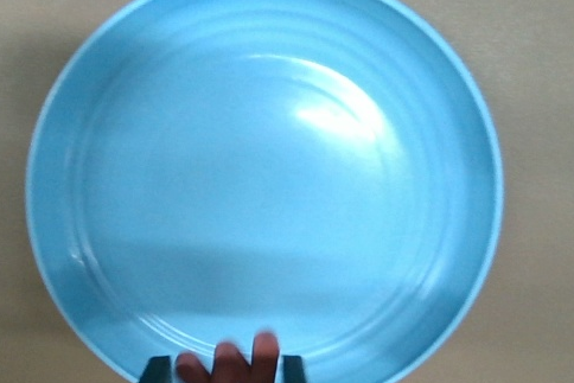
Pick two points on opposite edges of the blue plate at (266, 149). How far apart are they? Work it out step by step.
True size ~ 19.1 cm
Opposite edges: (30, 154), (502, 201)
Apparent size = sqrt((502 - 30)**2 + (201 - 154)**2) = 474 px
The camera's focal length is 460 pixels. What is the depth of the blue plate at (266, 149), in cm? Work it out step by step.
Depth = focal length * true size / apparent size = 460 * 19.1 / 474 = 18.5 cm
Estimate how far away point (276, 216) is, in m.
0.21
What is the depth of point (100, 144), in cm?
19.8
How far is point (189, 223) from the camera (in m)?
0.21
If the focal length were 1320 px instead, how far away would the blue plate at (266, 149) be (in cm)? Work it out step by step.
Depth = focal length * true size / apparent size = 1320 * 19.1 / 474 = 53.2 cm
